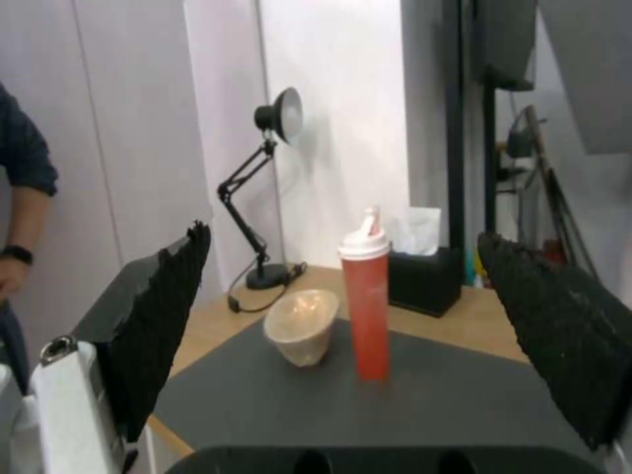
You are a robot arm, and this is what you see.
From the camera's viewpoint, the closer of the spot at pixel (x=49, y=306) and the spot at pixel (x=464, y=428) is the spot at pixel (x=464, y=428).
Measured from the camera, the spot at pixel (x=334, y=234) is 1.114 m away.
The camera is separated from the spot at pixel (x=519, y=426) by 0.436 m.
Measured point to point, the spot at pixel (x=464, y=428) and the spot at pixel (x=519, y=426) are 0.072 m apart.
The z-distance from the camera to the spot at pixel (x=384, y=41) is 0.898 m.
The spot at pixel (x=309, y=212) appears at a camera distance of 1.171 m.
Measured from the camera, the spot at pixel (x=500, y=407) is 0.471 m away.
